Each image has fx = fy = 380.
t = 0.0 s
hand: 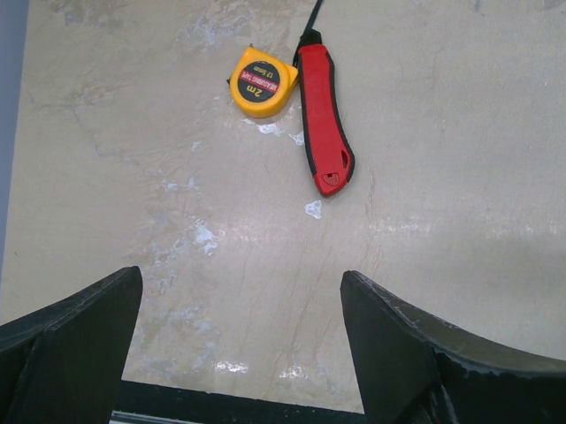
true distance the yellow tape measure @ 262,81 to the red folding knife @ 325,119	7 cm.
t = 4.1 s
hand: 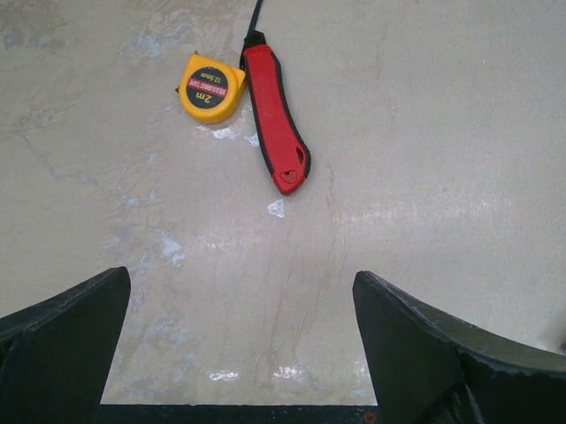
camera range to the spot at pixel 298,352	35 cm.
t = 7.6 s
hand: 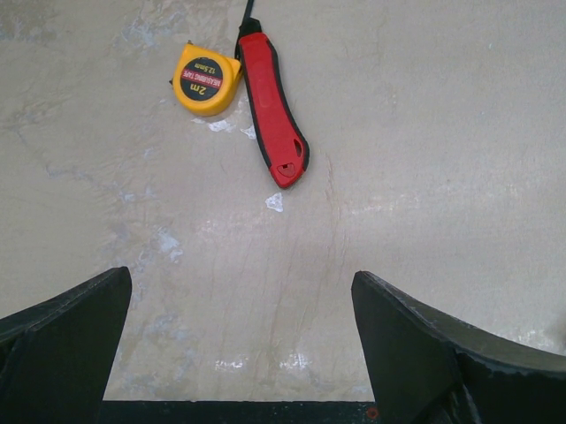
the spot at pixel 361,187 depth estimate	34 cm.
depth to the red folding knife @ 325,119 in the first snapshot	34 cm.
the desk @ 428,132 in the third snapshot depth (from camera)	34 cm.
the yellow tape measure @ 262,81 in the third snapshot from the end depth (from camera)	35 cm.
